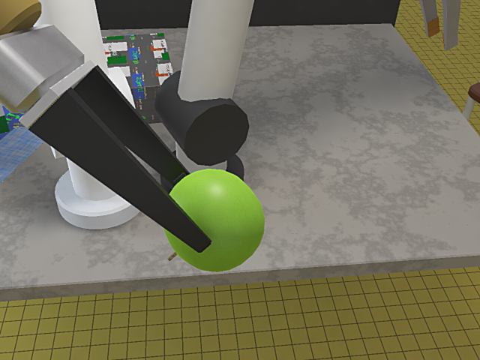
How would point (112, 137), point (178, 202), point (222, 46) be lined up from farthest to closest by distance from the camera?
point (222, 46) → point (178, 202) → point (112, 137)

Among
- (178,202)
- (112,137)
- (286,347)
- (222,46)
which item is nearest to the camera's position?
(112,137)

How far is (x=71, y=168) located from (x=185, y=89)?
7.87 inches

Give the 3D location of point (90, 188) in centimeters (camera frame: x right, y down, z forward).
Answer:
(-21.7, 1.3, 75.9)

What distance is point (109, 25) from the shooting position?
4.238ft

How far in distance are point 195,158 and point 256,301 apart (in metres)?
0.943

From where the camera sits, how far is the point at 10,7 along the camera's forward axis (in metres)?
0.266

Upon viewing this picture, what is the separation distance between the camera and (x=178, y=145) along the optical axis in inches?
31.02

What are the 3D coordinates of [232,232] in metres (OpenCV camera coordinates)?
(-0.004, 0.031, 0.307)

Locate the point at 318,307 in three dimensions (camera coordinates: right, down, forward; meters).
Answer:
(0.237, 0.385, 1.584)

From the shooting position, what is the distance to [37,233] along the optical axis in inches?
30.27

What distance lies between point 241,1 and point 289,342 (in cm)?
109.1

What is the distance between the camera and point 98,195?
0.769 m

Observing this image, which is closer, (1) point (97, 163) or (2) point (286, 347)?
(1) point (97, 163)

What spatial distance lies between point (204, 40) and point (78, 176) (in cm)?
26.6

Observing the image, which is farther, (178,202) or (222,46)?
(222,46)

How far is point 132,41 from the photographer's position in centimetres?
107.4

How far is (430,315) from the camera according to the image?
61.91 inches

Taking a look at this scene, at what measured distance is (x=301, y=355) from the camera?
1.458m

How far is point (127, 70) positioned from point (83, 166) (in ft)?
2.449

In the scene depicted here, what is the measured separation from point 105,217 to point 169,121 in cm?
16.8

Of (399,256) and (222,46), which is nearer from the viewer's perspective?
(222,46)

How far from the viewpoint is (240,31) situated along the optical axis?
678mm
